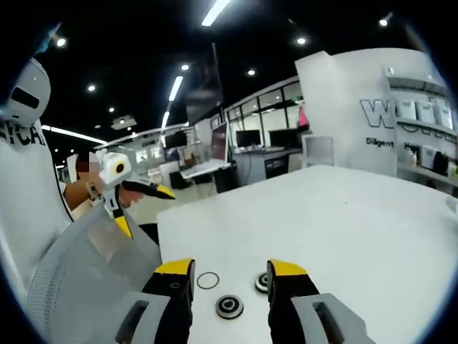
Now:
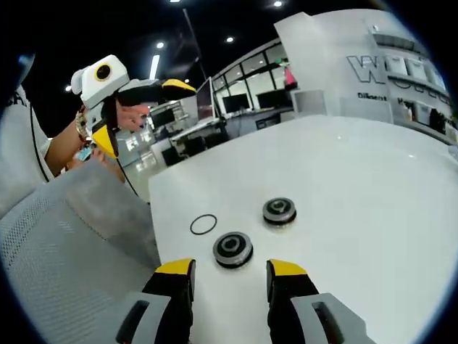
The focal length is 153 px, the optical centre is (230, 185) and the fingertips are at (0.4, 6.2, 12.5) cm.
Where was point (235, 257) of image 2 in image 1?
[231, 314]
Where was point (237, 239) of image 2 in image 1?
[233, 302]
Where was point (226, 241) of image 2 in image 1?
[225, 302]
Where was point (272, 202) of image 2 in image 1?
[263, 276]
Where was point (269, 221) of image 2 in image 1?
[260, 291]
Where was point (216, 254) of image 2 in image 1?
[217, 308]
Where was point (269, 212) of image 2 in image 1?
[259, 283]
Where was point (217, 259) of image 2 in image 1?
[217, 311]
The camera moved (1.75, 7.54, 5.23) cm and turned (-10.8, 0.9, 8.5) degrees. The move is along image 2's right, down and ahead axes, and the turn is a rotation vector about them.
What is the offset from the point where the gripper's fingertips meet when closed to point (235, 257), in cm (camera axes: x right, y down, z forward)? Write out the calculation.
Same point in image 1: (231, 314)
Lens distortion: too large to triangulate
Estimated depth ~ 13.8 cm
Right of the camera ~ 0.4 cm
Down from the camera ~ 6.9 cm
Offset = (right, down, depth) - fingertips = (0.4, 6.9, 13.8) - (0.4, 6.2, 12.5) = (0.0, 0.7, 1.3) cm
If I closed now, would that point be between the fingertips? maybe
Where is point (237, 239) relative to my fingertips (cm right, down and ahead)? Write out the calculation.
Same point in image 1: (233, 302)
Lens distortion: too large to triangulate
Estimated depth ~ 15.4 cm
Right of the camera ~ 0.7 cm
Down from the camera ~ 5.7 cm
Offset = (right, down, depth) - fingertips = (0.7, 5.7, 15.4) - (0.4, 6.2, 12.5) = (0.3, -0.5, 2.9) cm
If I closed now, would that point be between the fingertips? no
